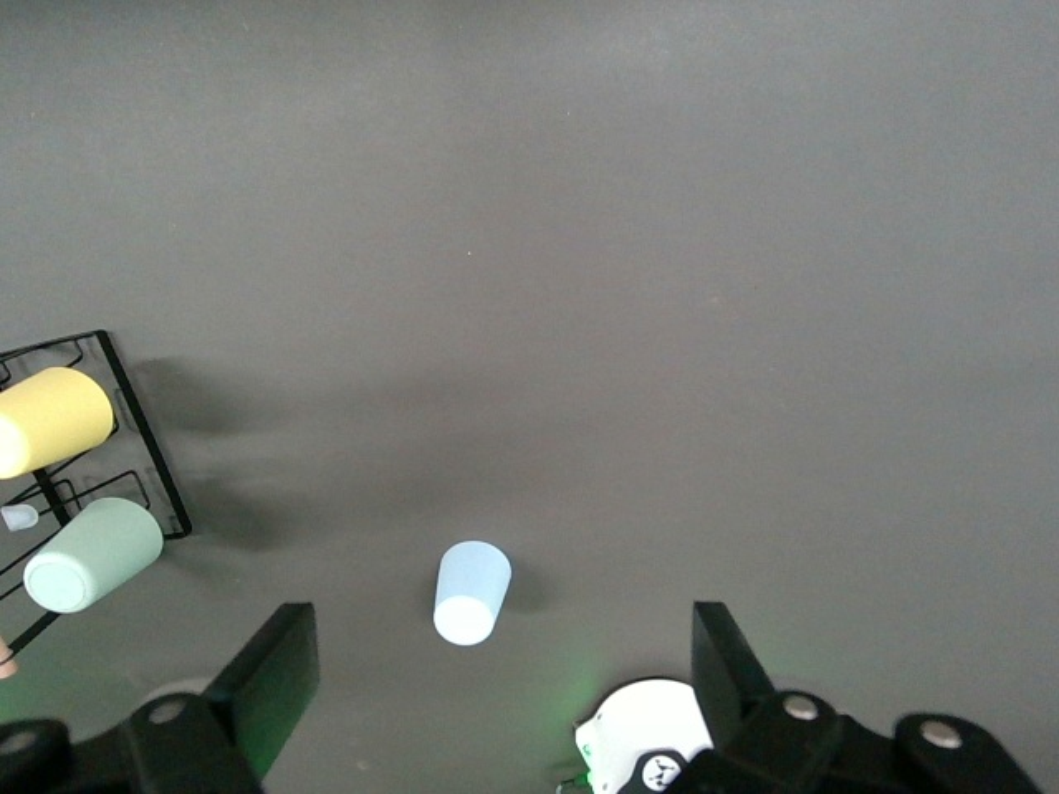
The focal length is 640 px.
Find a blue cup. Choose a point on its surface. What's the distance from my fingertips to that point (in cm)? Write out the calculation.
Where the fingertips would meet: pixel (491, 632), depth ≈ 16.4 cm
Blue cup: pixel (472, 589), depth ≈ 60.0 cm
Ahead = object depth - fingertip depth = 60.0 - 16.4 = 43.6 cm
Right of the fingertips ≈ -4.7 cm
Down from the fingertips ≈ 11.9 cm
Distance = sqrt(ahead^2 + right^2 + down^2) = sqrt(43.6^2 + (-4.7)^2 + 11.9^2) = 45.4 cm
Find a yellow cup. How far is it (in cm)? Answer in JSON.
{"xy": [55, 419], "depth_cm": 51.2}
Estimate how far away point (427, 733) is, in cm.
77.3
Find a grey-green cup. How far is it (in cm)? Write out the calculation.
Pixel: (90, 554)
Edge pixels: (68, 523), (114, 589)
Apparent size = sqrt((114 - 68)^2 + (589 - 523)^2) = 80 px
Physical size ≈ 6.9 cm
Distance = focal length * physical size / apparent size = 640 * 6.9 / 80 = 55.2 cm
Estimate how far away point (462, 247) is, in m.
0.566
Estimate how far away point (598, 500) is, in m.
0.650
